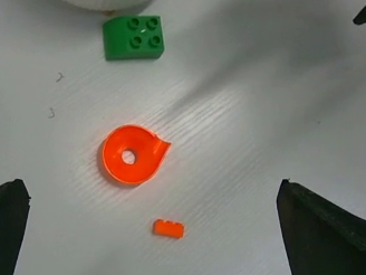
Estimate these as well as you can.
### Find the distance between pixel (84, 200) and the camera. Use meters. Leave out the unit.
0.345

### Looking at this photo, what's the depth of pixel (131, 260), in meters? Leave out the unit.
0.346

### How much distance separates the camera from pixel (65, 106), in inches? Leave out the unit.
14.0

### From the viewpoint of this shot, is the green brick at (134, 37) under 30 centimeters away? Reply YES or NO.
NO

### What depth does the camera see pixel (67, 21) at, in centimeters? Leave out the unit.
36.9

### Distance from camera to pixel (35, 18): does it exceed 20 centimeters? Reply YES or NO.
YES

